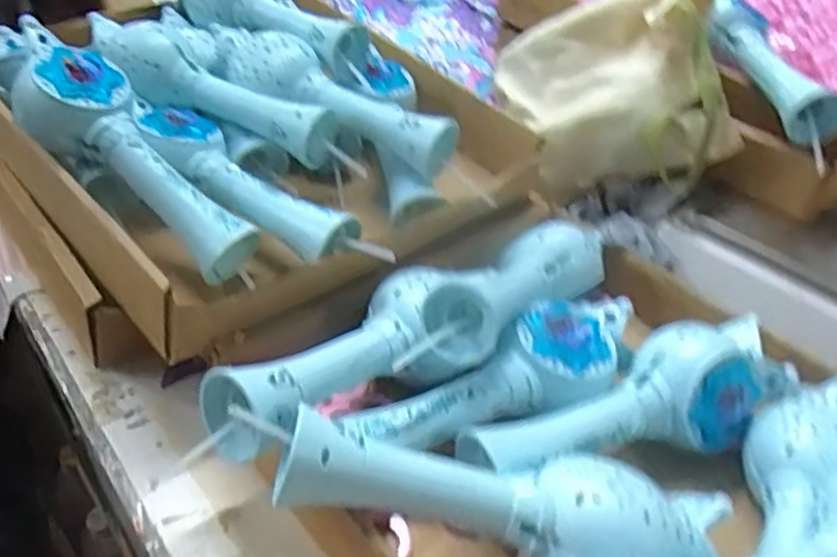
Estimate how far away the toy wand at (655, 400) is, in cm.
45.4
